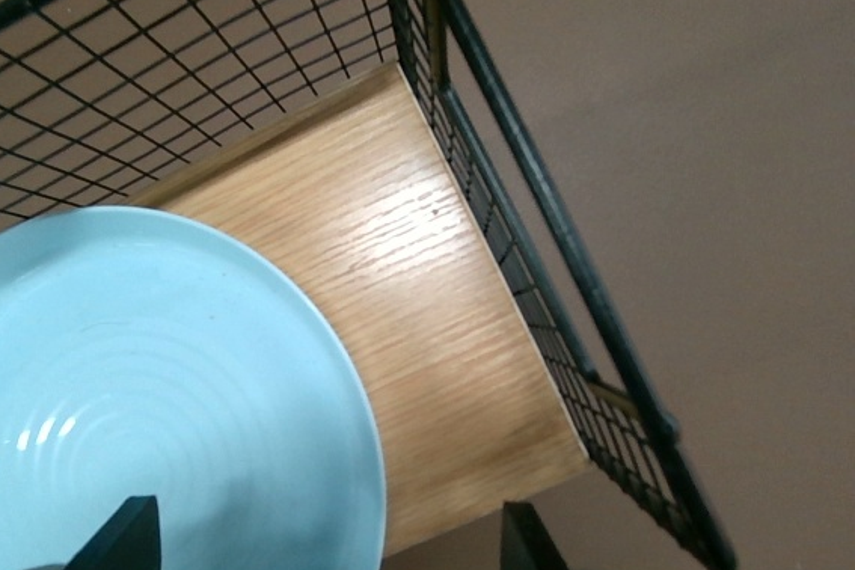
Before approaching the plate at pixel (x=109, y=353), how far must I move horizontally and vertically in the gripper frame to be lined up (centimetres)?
left by 8.3 centimetres, up by 3.6 centimetres

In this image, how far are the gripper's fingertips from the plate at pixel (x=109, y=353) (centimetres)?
10.3 centimetres

